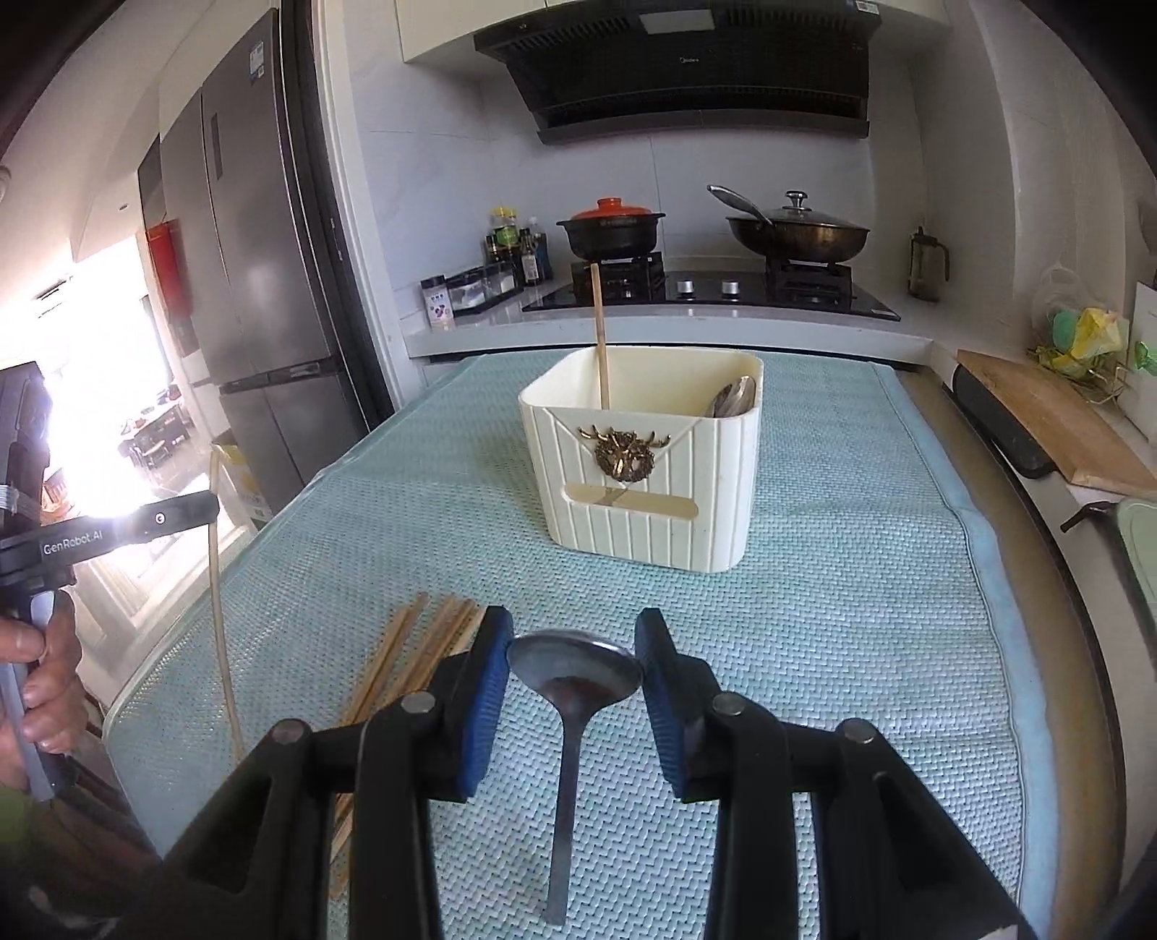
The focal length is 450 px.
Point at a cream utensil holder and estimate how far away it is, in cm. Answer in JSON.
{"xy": [685, 513], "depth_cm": 28.7}
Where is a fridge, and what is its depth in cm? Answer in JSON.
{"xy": [262, 259], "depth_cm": 79.7}
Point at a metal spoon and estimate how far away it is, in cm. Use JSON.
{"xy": [737, 396], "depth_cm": 31.8}
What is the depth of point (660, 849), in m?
0.166
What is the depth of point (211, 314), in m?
1.001
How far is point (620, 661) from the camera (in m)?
0.103
